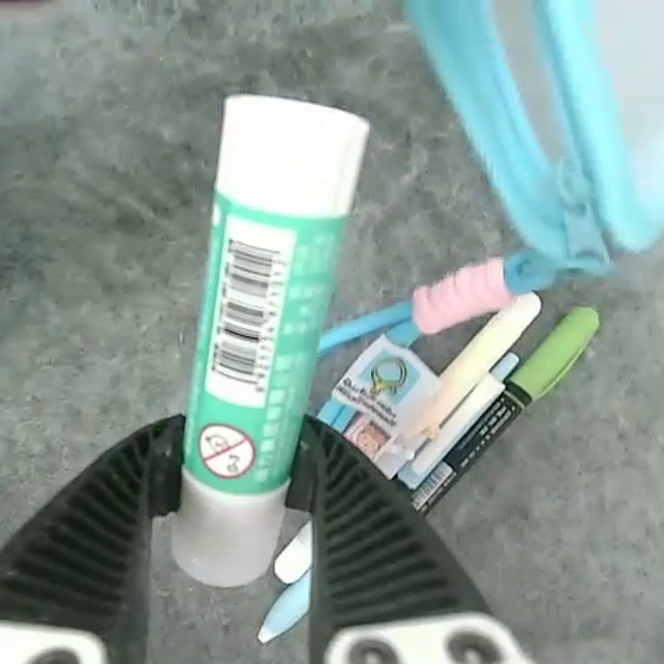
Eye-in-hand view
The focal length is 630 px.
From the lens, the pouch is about five inches away.
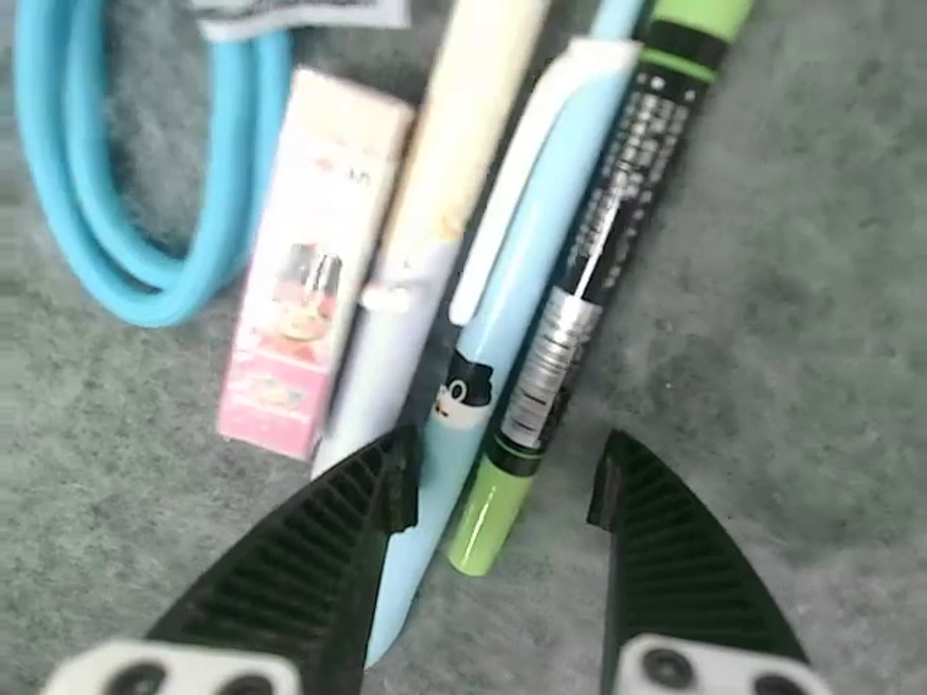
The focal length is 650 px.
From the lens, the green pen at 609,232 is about four inches away.
